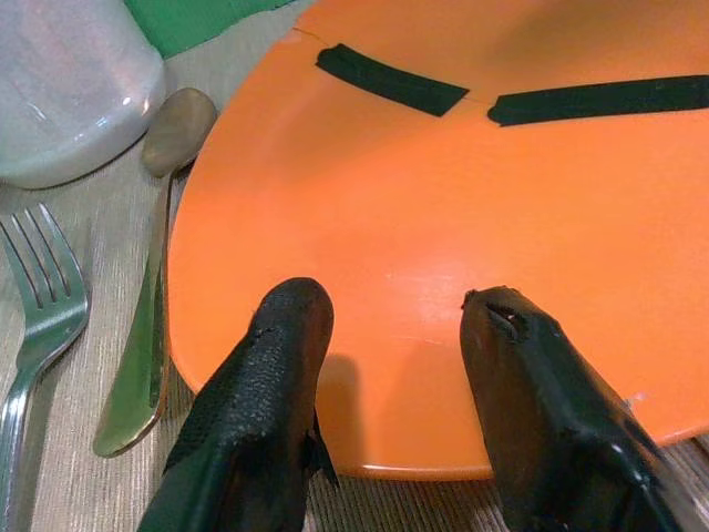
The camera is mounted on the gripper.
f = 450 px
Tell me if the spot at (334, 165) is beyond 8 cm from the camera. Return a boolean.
True
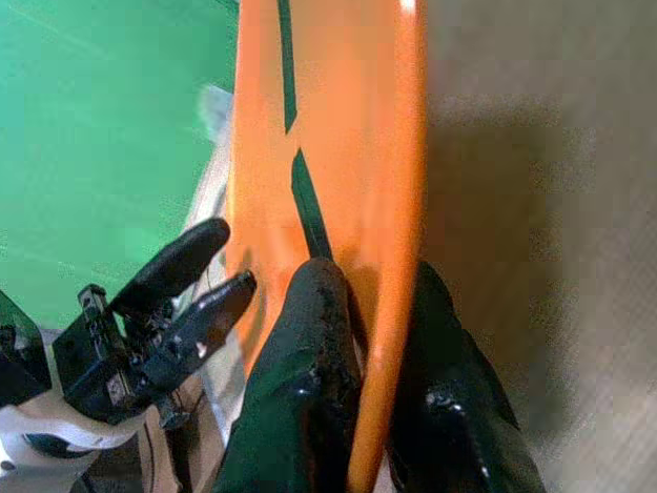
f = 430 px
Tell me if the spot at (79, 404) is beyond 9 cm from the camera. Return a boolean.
True
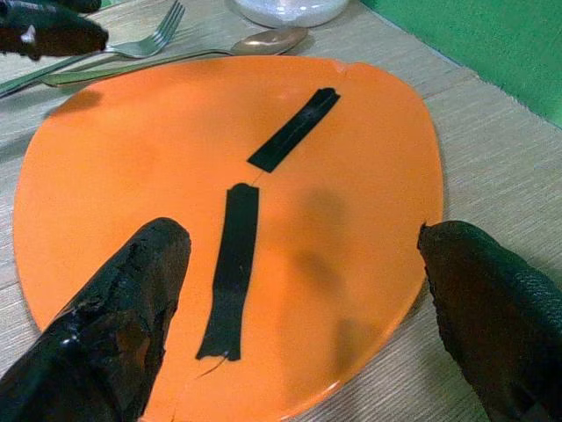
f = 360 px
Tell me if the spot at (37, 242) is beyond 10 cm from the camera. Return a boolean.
True
